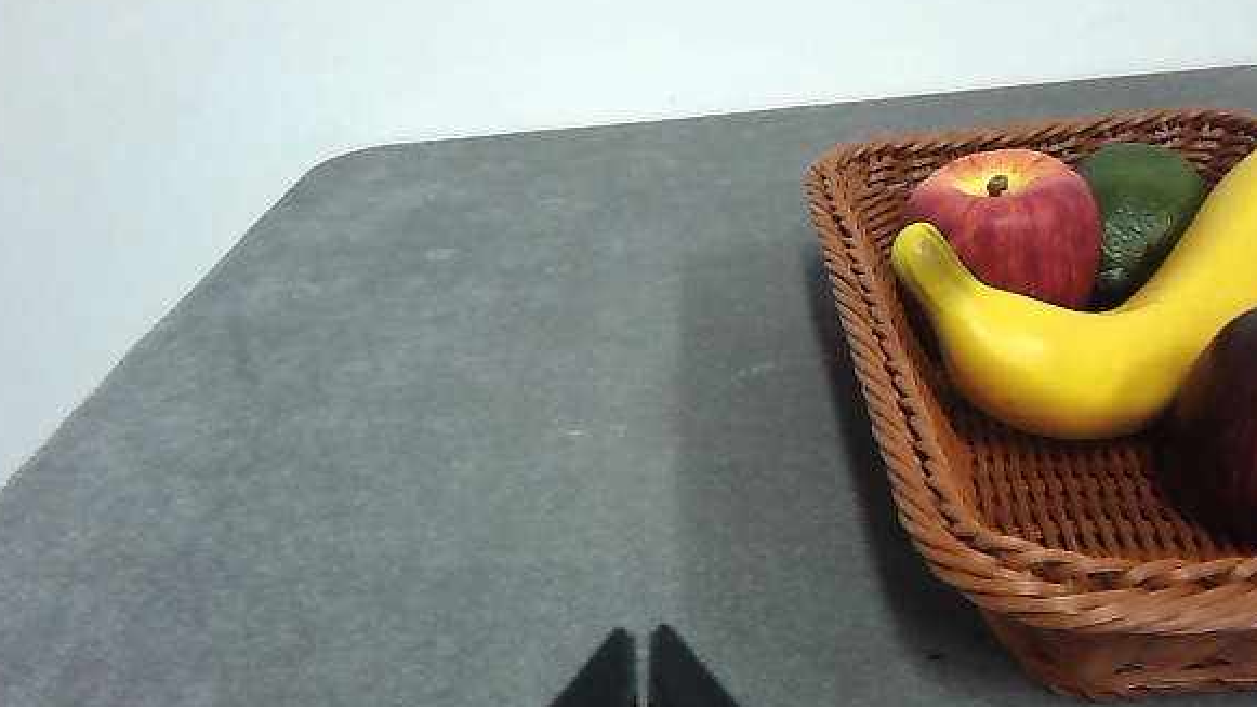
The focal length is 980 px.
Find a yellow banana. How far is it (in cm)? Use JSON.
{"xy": [1043, 366], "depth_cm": 29.2}
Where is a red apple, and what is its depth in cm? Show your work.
Position in the image: (1013, 212)
Endpoints: (920, 186), (1101, 246)
Apparent span = √((1101 - 920)² + (246 - 186)²) = 191 px
Physical span ≈ 6.4 cm
Depth = focal length · physical span / apparent span = 980 · 6.4 / 191 = 32.8 cm
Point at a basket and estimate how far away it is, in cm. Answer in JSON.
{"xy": [1115, 597], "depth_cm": 19.9}
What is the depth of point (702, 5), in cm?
66.3
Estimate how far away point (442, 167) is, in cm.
67.6
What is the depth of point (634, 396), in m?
0.395
